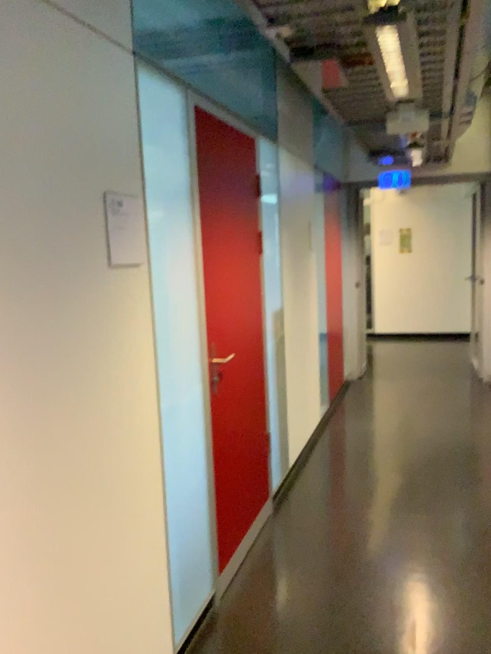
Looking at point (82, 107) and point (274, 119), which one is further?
point (274, 119)

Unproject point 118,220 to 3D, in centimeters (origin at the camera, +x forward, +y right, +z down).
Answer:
(198, -38, -32)

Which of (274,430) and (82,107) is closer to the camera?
(82,107)

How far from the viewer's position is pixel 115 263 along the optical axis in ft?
6.42

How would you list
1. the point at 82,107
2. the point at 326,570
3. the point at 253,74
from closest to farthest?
1. the point at 82,107
2. the point at 326,570
3. the point at 253,74

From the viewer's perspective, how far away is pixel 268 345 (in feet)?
12.3

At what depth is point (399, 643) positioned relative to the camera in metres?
2.45

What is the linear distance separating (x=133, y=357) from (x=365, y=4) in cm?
141

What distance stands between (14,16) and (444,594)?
2.64 m

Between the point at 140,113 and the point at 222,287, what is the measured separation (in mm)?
1001

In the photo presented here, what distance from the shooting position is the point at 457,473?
13.9ft

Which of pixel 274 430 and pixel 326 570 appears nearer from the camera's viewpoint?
pixel 326 570

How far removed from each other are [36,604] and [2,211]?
3.01 ft

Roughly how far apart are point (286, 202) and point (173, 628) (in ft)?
8.67

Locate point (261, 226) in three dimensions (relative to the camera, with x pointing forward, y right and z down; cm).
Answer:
(363, 9, -56)

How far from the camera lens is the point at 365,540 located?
131 inches

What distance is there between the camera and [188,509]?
2.56 metres

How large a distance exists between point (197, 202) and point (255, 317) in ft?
3.16

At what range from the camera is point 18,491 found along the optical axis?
1.49 m

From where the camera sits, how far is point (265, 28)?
7.86ft

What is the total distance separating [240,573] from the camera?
3.06m

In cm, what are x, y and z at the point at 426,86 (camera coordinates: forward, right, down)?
(332, 92, -122)

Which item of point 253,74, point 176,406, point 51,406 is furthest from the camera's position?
point 253,74
